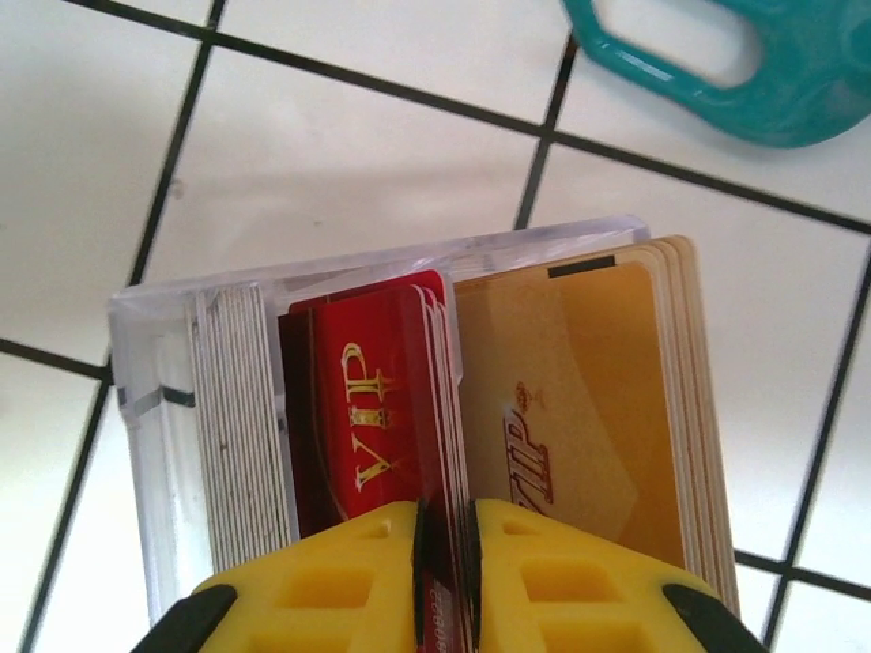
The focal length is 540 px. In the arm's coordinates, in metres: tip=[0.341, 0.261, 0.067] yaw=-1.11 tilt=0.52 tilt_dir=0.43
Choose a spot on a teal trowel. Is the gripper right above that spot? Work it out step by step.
Teal trowel: at (694, 70)
Going straight down, the gripper lands at: (446, 530)
Error right in the image ~ 0.074 m
Error up in the image ~ 0.111 m
Image right, in the arm's axes = (cos(yaw), sin(yaw)) = (cos(-1.11), sin(-1.11)) = (0.445, -0.896)
Image up, in the arm's axes = (-sin(yaw), cos(yaw)) = (0.896, 0.445)
Move = error right * image right + error up * image up = 0.074 * (0.445, -0.896) + 0.111 * (0.896, 0.445) = (0.132, -0.017) m
New position = tip + move = (0.341, 0.261) + (0.132, -0.017) = (0.473, 0.244) m
Distance to move = sqrt(0.132**2 + (-0.017)**2) = 0.133 m
Lined up (within 0.02 m)? 0.133 >= 0.02, so no
